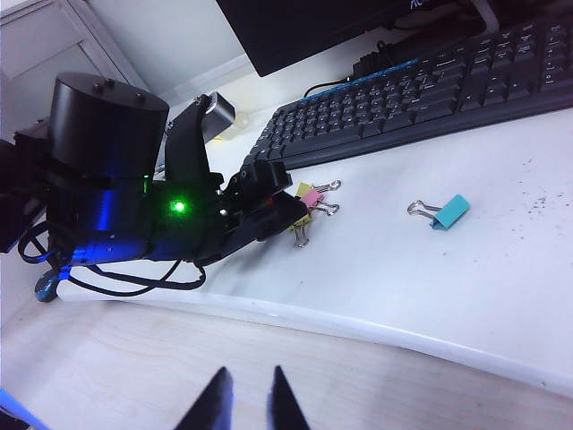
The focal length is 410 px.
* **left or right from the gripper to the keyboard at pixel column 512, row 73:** right
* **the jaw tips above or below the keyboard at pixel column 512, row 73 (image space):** below
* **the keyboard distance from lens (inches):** 14.2
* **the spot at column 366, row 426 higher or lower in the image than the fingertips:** lower
